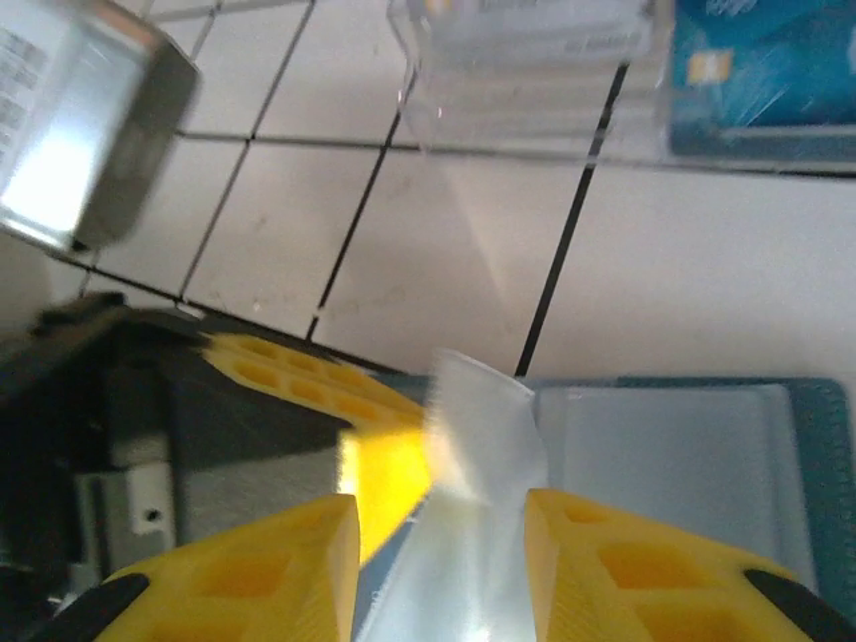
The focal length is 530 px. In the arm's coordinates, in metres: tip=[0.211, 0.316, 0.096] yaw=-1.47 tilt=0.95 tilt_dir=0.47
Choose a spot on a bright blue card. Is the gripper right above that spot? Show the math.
Bright blue card: at (756, 68)
Where the gripper would land: (565, 530)
Offset right in the image ~ 0.079 m
Offset up in the image ~ 0.121 m
Image right, in the arm's axes = (cos(yaw), sin(yaw)) = (cos(-1.47), sin(-1.47)) = (0.101, -0.995)
Image up, in the arm's axes = (-sin(yaw), cos(yaw)) = (0.995, 0.101)
Move = offset right * image right + offset up * image up = 0.079 * (0.101, -0.995) + 0.121 * (0.995, 0.101) = (0.128, -0.066) m
Target = tip + move = (0.211, 0.316) + (0.128, -0.066) = (0.339, 0.250) m
Length of the move = sqrt(0.128**2 + (-0.066)**2) = 0.144 m
Lined up (within 0.02 m)? 0.144 >= 0.02, so no
